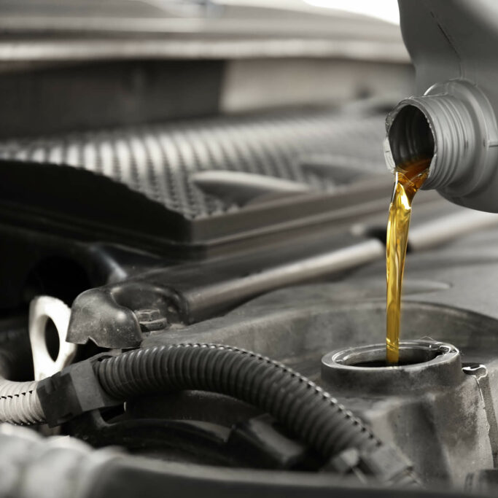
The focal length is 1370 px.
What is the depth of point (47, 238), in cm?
67.5
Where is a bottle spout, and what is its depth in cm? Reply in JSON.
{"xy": [444, 135], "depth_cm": 52.9}
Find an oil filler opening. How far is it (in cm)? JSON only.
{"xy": [398, 376], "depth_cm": 52.9}
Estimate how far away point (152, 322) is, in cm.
58.6
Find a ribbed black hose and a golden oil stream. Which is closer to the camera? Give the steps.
Ribbed black hose: pixel (243, 386), depth ~ 49.9 cm
Golden oil stream: pixel (399, 247), depth ~ 56.9 cm
Depths: 49.9 < 56.9
Closer to the camera: ribbed black hose
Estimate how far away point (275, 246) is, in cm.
69.7
